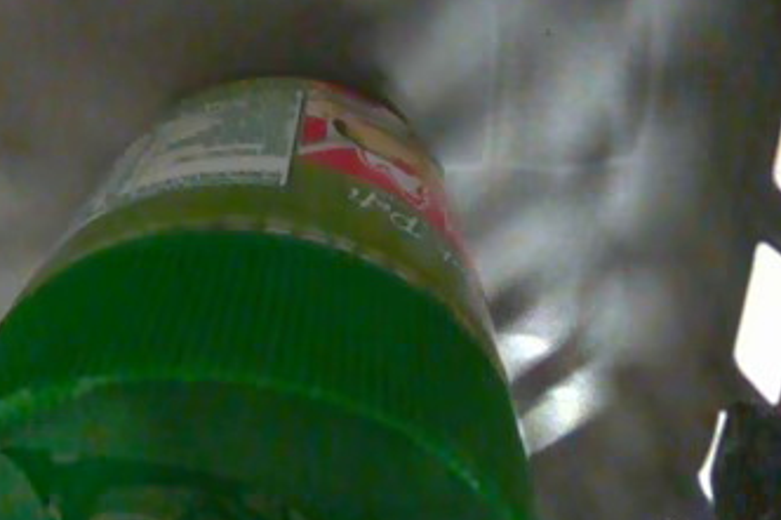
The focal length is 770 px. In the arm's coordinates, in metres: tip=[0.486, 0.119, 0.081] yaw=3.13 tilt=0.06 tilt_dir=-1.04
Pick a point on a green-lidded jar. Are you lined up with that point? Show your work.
Green-lidded jar: pixel (224, 422)
Where the gripper would land: (335, 232)
Error right in the image ≈ -0.007 m
Error up in the image ≈ 0.024 m, ignoring height (the point only appears below the landing spot because of the viewpoint)
Image right, in the arm's axes = (cos(yaw), sin(yaw)) = (cos(3.13), sin(3.13)) = (-1.000, 0.012)
Image up, in the arm's axes = (-sin(yaw), cos(yaw)) = (-0.012, -1.000)
Move = error right × image right + error up × image up = -0.007 × (-1.000, 0.012) + 0.024 × (-0.012, -1.000) = (0.007, -0.024) m
Target = tip + move = (0.486, 0.119) + (0.007, -0.024) = (0.493, 0.095) m
Length of the move = √(0.007² + (-0.024)²) = 0.025 m
Lined up (within 0.02 m)? 0.025 ≥ 0.02, so no
